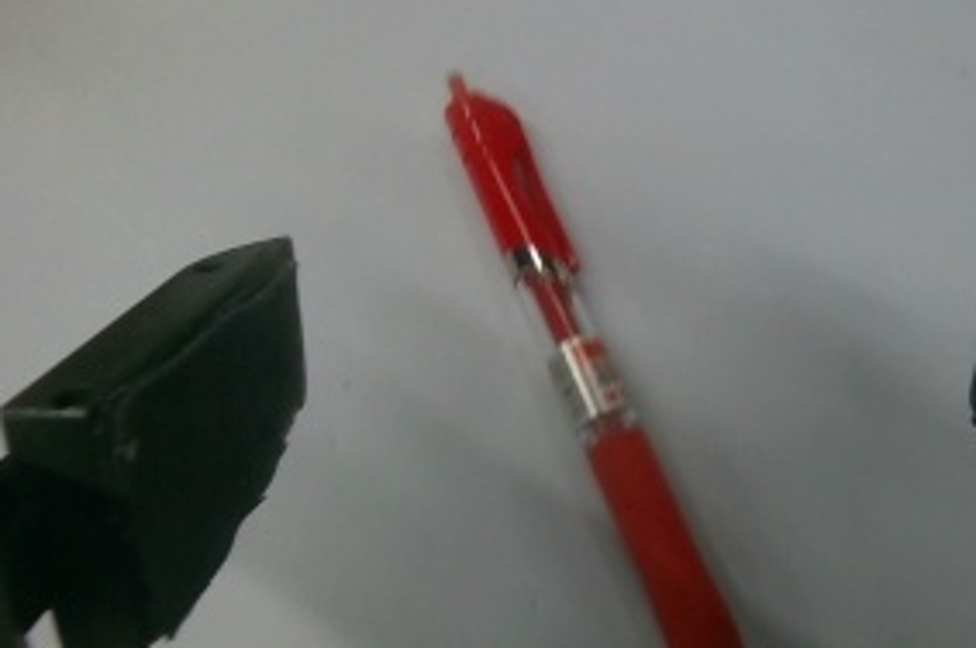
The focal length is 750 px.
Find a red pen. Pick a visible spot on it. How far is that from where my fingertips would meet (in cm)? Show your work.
Where the fingertips would meet: pixel (619, 291), depth: about 11.2 cm
Red pen: pixel (691, 611), depth: about 12.4 cm
Ahead = object depth - fingertip depth = 12.4 - 11.2 = 1.2 cm
Right of the fingertips: about 1.3 cm
Down from the fingertips: about 5.4 cm
Straight-line distance = sqrt(ahead^2 + right^2 + down^2) = sqrt(1.2^2 + 1.3^2 + 5.4^2) = 5.7 cm
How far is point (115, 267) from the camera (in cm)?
16.8
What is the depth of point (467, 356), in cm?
15.5
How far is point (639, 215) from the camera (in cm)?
17.0
